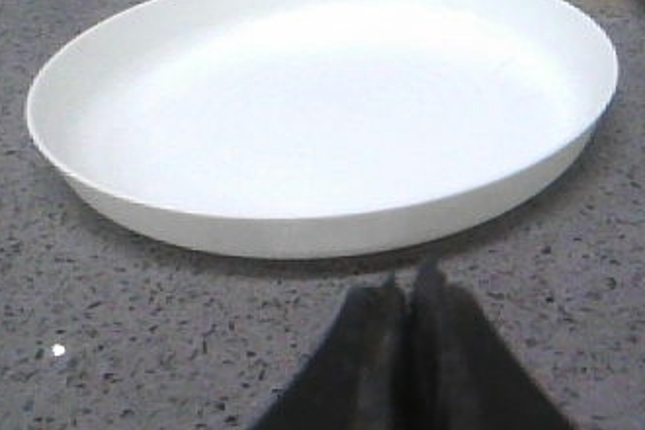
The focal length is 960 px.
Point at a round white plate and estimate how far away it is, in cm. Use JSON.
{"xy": [325, 94], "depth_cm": 33.8}
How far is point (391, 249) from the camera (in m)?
0.245
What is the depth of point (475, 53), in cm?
35.9
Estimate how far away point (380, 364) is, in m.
0.097
